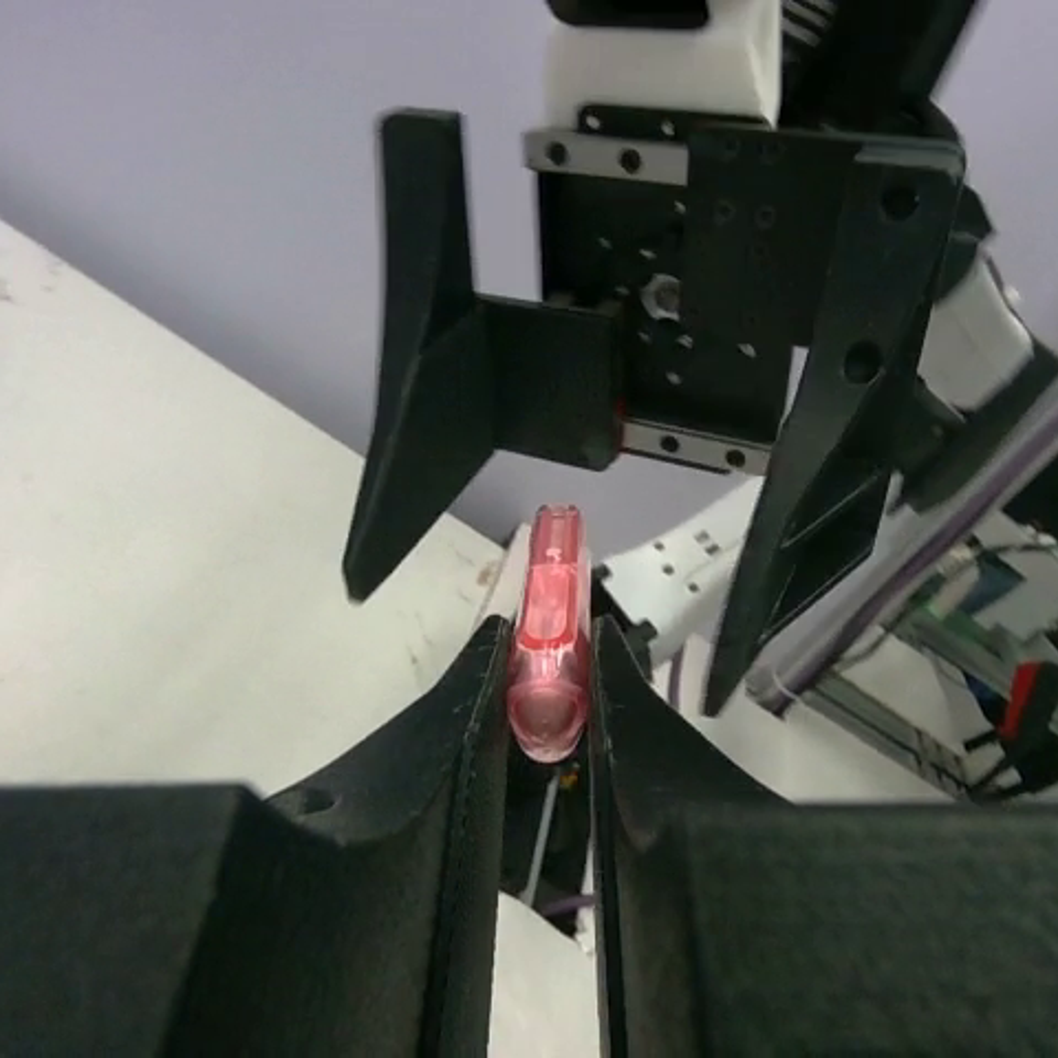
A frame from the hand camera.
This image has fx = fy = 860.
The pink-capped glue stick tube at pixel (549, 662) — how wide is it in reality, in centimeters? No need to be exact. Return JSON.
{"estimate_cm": 1}
